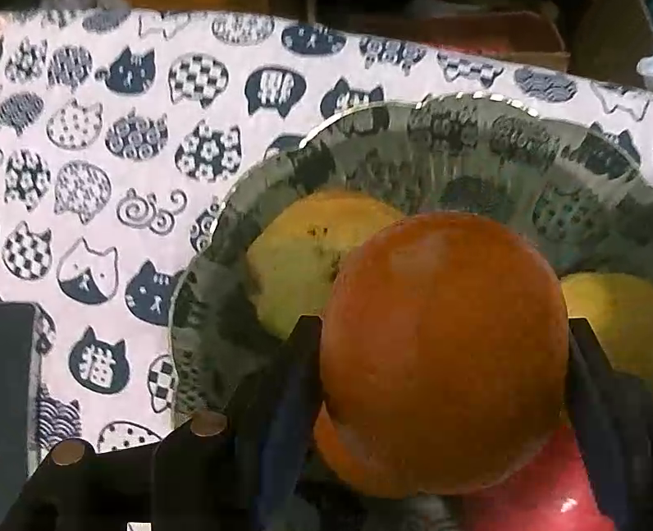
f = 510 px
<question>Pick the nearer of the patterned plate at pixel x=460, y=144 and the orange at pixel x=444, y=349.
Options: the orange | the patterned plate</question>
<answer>the orange</answer>
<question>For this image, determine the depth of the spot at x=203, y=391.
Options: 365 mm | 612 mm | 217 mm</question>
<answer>217 mm</answer>
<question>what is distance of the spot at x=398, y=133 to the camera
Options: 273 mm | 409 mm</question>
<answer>273 mm</answer>
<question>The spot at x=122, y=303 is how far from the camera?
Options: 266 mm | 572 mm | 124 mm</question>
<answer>266 mm</answer>
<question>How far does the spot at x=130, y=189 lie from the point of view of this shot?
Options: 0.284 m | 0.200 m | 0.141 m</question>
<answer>0.284 m</answer>
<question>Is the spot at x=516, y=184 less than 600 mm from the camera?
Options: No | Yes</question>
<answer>Yes</answer>
